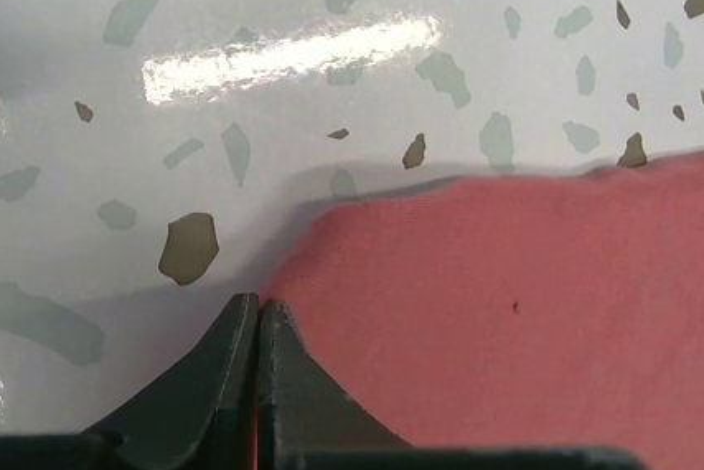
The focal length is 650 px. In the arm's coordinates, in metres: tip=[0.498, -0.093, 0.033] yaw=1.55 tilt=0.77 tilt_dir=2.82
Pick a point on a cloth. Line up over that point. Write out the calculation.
Cloth: at (620, 307)
Where the gripper would land: (241, 286)
Offset right in the picture: about 0.127 m
Offset up in the picture: about -0.016 m
Picture right, in the arm's axes = (cos(yaw), sin(yaw)) = (cos(1.55), sin(1.55)) = (0.021, 1.000)
Picture up, in the arm's axes = (-sin(yaw), cos(yaw)) = (-1.000, 0.021)
Move = offset right * picture right + offset up * picture up = 0.127 * (0.021, 1.000) + (-0.016) * (-1.000, 0.021) = (0.019, 0.127) m
Goal = tip + move = (0.498, -0.093) + (0.019, 0.127) = (0.517, 0.034) m
Distance to move = sqrt(0.019^2 + 0.127^2) = 0.128 m
Lined up already (within 0.02 m)? 0.128 >= 0.02, so no
